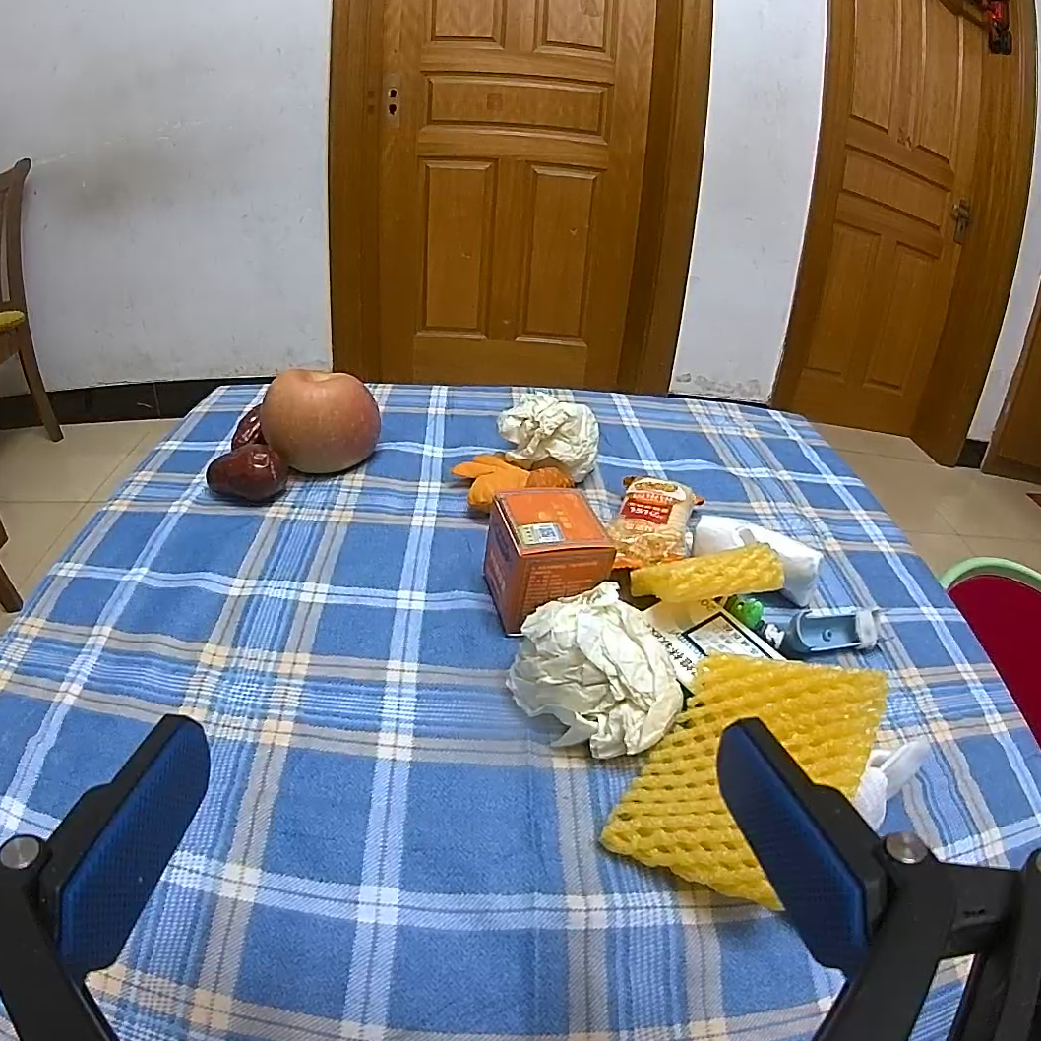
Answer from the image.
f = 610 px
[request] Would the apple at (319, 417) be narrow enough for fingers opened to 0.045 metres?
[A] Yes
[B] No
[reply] [B] No
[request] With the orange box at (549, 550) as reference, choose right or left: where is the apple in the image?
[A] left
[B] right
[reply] [A] left
